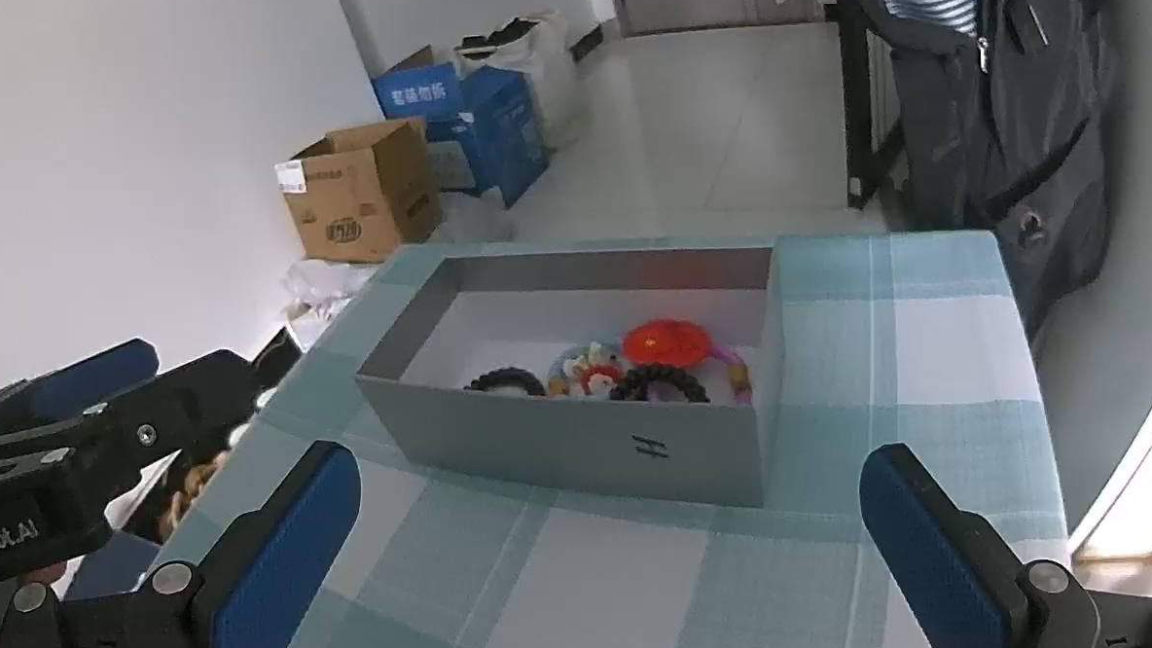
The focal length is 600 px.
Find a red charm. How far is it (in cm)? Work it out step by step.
Position in the image: (674, 343)
Endpoints: (623, 339), (712, 346)
Size in the image = √((712 − 623)² + (346 − 339)²) = 89 px
Actual size ≈ 4.3 cm
Depth = focal length × actual size ÷ size in the image = 600 × 4.3 ÷ 89 = 29.0 cm
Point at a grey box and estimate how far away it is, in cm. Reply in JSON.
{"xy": [507, 307], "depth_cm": 33.1}
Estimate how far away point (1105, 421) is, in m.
0.327
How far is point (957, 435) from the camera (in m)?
0.222
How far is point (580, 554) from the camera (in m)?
0.227
